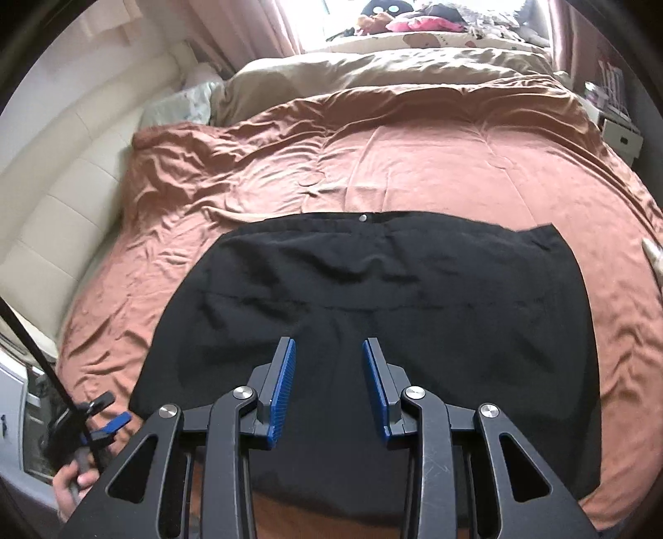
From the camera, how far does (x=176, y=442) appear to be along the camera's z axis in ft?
0.175

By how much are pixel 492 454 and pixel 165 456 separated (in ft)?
0.282

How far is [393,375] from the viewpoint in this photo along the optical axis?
0.278ft

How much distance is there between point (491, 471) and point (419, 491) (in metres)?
0.021

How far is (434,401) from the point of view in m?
0.068

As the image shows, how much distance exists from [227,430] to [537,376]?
29.0 centimetres

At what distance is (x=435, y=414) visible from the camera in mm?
63

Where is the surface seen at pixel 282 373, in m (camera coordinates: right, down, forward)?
(-0.017, 0.032, 0.087)

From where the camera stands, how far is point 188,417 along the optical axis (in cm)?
6.5

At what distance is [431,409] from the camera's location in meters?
0.065

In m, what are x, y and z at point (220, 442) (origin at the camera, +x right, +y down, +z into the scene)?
(-0.028, 0.041, 0.054)

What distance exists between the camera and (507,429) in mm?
53

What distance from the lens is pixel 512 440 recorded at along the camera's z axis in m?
0.050

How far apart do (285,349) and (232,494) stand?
64 millimetres
